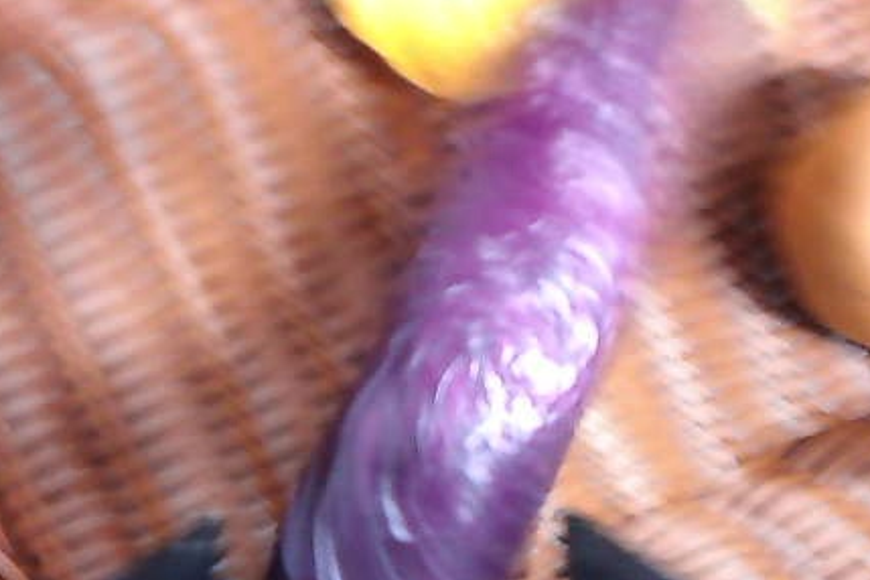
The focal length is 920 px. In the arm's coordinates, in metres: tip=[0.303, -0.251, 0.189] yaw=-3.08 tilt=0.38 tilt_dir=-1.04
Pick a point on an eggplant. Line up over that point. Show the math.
Eggplant: at (467, 418)
Spot straight below the gripper: (390, 543)
Gap right in the picture: about 0.013 m
Gap up in the picture: about 0.020 m
Picture right, in the arm's axes = (cos(yaw), sin(yaw)) = (cos(-3.08), sin(-3.08)) = (-0.998, -0.062)
Picture up, in the arm's axes = (-sin(yaw), cos(yaw)) = (0.062, -0.998)
Move = gap right * picture right + gap up * picture up = 0.013 * (-0.998, -0.062) + 0.020 * (0.062, -0.998) = (-0.012, -0.021) m
Target = tip + move = (0.303, -0.251) + (-0.012, -0.021) = (0.291, -0.272) m
Distance to move = sqrt((-0.012)^2 + (-0.021)^2) = 0.024 m
Lined up before the move (within 0.02 m)? 0.024 >= 0.02, so no
